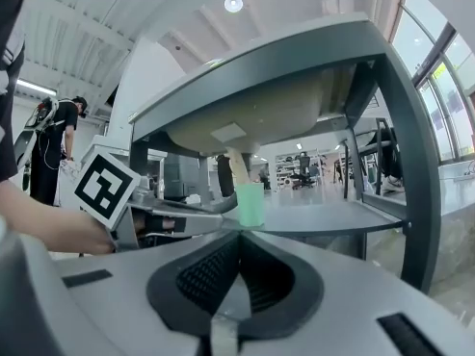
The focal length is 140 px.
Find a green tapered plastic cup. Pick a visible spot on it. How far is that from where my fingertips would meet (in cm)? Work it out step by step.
Where the fingertips would meet: at (235, 229), depth ≈ 10.7 cm
Green tapered plastic cup: at (250, 194), depth ≈ 30.4 cm
Ahead = object depth − fingertip depth = 30.4 − 10.7 = 19.7 cm
Right of the fingertips ≈ 1.9 cm
Down from the fingertips ≈ 1.9 cm
Distance = √(ahead² + right² + down²) = √(19.7² + 1.9² + 1.9²) = 19.9 cm
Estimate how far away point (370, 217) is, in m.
0.225
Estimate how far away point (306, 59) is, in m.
0.183
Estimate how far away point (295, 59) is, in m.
0.191
